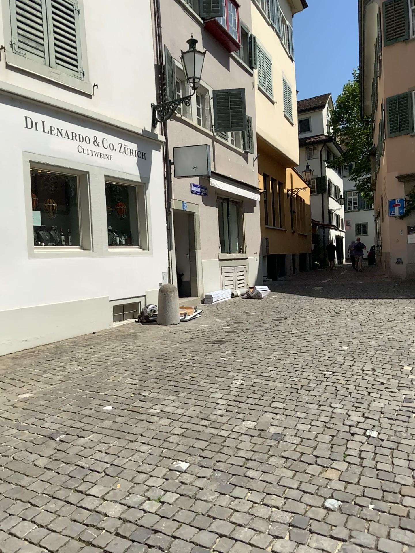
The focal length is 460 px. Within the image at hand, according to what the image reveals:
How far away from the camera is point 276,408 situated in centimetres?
386

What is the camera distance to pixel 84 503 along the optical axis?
252 centimetres

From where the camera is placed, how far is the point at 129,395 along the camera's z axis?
4.37 m

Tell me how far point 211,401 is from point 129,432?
896 millimetres

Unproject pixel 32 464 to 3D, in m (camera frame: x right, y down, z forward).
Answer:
(-1.14, 1.23, 2.99)

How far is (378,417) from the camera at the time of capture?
3.63 m

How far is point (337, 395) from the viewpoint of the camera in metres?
4.13

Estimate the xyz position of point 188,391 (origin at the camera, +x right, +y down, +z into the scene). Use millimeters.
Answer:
(-196, 1122, 4449)

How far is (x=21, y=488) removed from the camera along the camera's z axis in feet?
8.88

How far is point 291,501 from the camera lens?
8.21 ft

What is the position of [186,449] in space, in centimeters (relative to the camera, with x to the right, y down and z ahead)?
(-15, 119, 313)

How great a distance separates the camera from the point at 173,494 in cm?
258

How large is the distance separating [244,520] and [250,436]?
0.99 meters

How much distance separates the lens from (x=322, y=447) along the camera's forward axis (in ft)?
10.3
